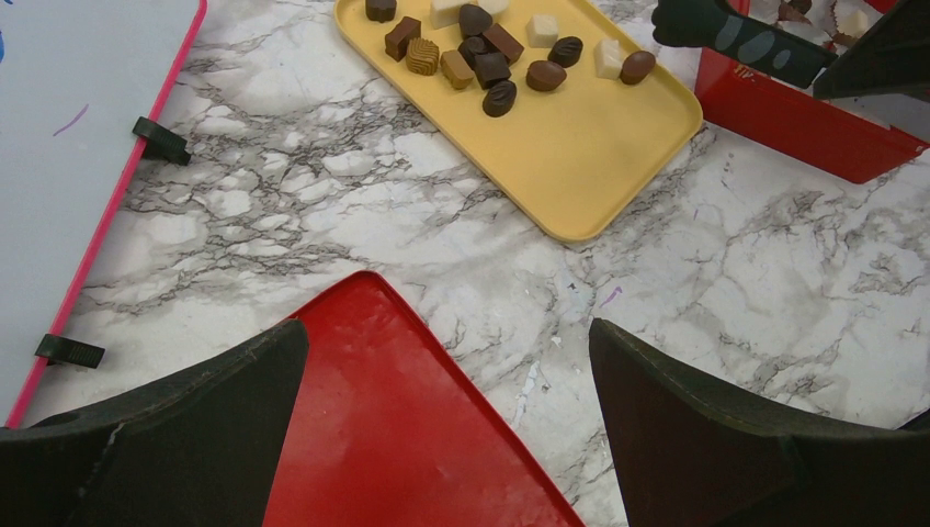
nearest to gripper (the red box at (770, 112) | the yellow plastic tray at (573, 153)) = yellow plastic tray
